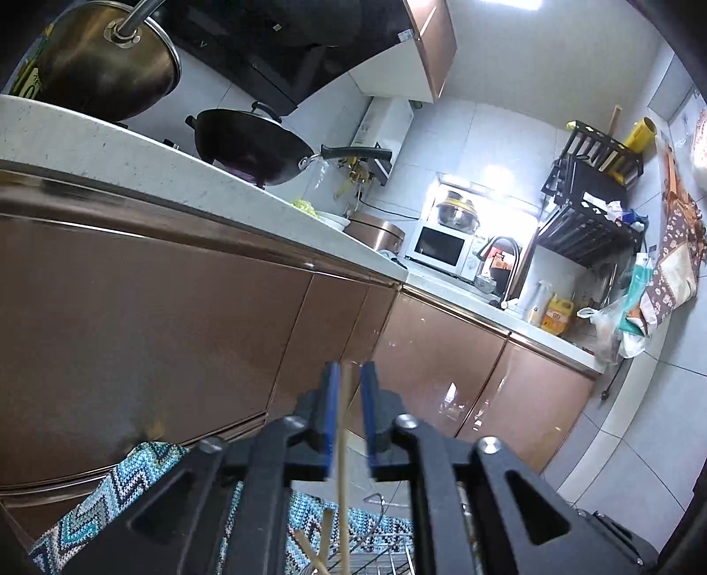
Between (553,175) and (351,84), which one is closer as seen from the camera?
(553,175)

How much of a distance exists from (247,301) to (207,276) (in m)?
0.084

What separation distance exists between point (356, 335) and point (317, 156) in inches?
19.78

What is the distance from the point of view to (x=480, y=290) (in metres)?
1.345

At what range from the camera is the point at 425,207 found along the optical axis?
1.534 metres

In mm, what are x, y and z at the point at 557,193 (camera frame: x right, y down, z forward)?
(897, -446, 852)

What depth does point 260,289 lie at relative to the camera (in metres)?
0.360

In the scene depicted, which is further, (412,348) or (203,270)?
(412,348)

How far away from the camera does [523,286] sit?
1288mm

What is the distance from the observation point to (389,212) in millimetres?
1609

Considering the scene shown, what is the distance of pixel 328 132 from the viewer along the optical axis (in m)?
1.122

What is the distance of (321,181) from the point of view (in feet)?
4.076

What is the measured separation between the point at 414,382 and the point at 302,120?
1166 millimetres

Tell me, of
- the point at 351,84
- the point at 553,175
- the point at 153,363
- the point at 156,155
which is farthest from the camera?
the point at 351,84

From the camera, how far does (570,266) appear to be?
3.801 ft

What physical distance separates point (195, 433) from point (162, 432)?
0.231ft

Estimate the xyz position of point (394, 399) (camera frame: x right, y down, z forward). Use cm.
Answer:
(1.8, 4.0, 10.0)
